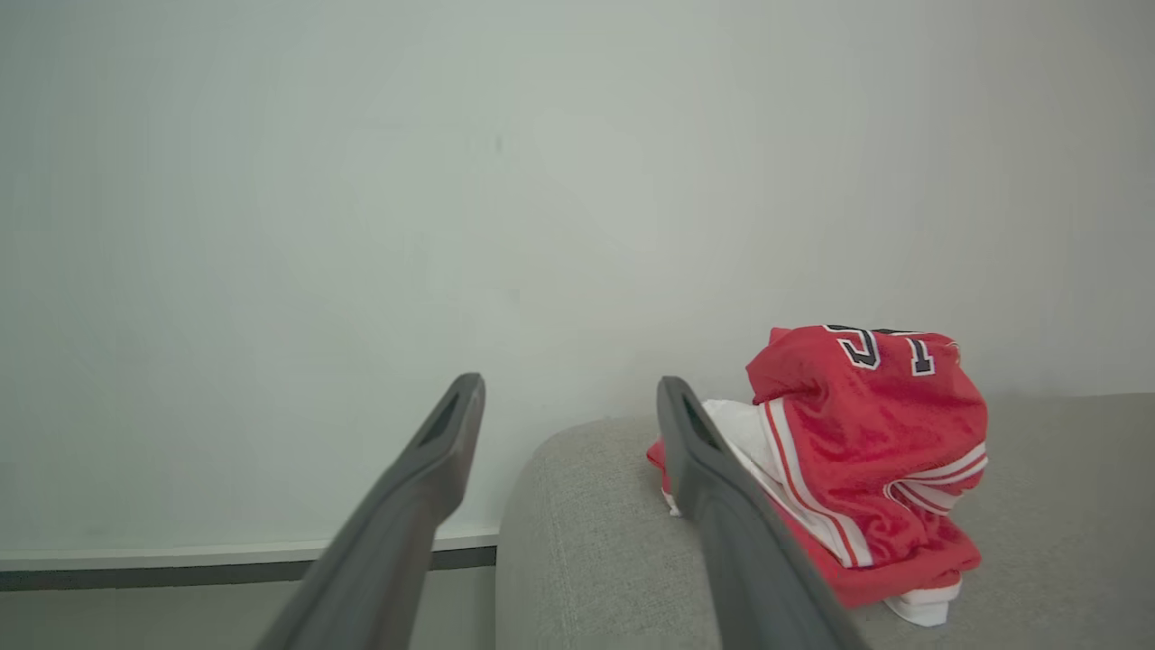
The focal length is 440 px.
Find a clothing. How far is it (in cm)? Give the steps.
Position in the image: (866, 434)
Opposite edges: (782, 328), (974, 567)
Apparent size = √((974 - 782)² + (567 - 328)²) = 307 px
Physical size ≈ 17.3 cm
Distance = focal length × physical size / apparent size = 440 × 17.3 / 307 = 24.8 cm
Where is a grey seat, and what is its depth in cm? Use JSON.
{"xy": [614, 543], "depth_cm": 30.8}
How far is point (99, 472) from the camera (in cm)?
51.6
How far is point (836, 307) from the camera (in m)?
0.60
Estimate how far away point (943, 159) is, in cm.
53.5
